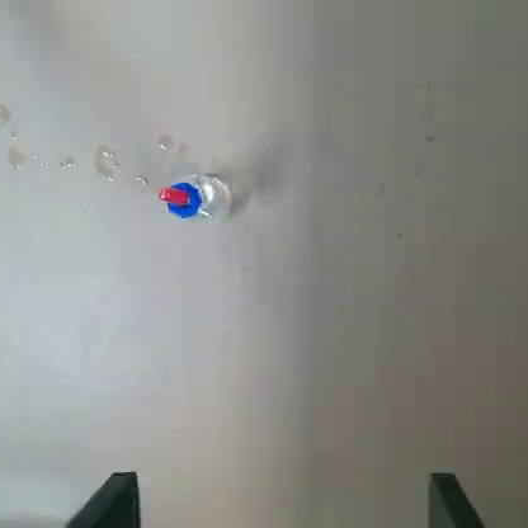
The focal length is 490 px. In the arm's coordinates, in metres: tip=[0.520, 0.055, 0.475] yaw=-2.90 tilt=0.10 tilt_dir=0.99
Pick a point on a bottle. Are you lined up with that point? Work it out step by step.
Bottle: pixel (202, 196)
Where the gripper would land: (337, 280)
Offset right in the picture ~ -0.140 m
Offset up in the picture ~ 0.102 m
Picture right, in the arm's axes = (cos(yaw), sin(yaw)) = (cos(-2.90), sin(-2.90)) = (-0.971, -0.239)
Picture up, in the arm's axes = (-sin(yaw), cos(yaw)) = (0.239, -0.971)
Move = offset right * picture right + offset up * picture up = -0.140 * (-0.971, -0.239) + 0.102 * (0.239, -0.971) = (0.160, -0.066) m
New position = tip + move = (0.520, 0.055) + (0.160, -0.066) = (0.680, -0.011) m
Distance to move = sqrt(0.160**2 + (-0.066)**2) = 0.173 m
Lined up (within 0.02 m)? 0.173 >= 0.02, so no
